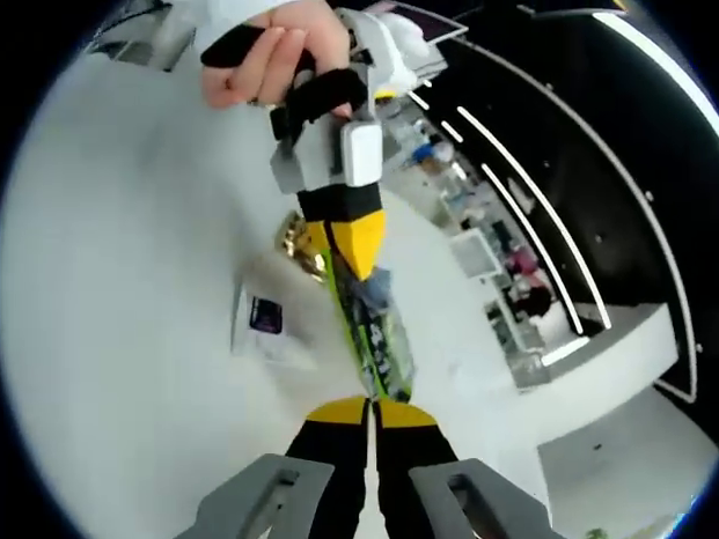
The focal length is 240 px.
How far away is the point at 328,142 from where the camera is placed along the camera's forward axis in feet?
0.368

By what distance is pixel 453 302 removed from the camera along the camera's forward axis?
518mm

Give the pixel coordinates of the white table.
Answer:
(114, 344)

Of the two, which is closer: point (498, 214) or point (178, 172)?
point (178, 172)

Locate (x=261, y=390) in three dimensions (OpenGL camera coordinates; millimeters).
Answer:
(-56, -66, -117)

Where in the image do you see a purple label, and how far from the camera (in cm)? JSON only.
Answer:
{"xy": [263, 323], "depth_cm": 14.3}

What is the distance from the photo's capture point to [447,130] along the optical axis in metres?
3.661

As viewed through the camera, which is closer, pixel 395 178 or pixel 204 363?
pixel 204 363

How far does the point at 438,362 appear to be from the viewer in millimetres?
303

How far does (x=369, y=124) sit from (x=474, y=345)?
513 millimetres

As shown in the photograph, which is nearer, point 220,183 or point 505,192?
point 220,183

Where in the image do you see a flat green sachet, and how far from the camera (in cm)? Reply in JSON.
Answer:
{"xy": [374, 332], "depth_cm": 17.3}

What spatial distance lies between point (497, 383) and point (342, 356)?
0.515 meters

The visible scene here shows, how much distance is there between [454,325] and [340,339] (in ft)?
1.062

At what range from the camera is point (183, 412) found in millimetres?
77

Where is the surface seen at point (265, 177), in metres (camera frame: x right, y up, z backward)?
(-0.099, 0.097, -0.233)

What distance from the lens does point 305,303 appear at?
183 mm

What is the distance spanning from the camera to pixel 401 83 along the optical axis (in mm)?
130

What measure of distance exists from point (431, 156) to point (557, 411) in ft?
10.196

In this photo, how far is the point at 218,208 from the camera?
16.2 cm
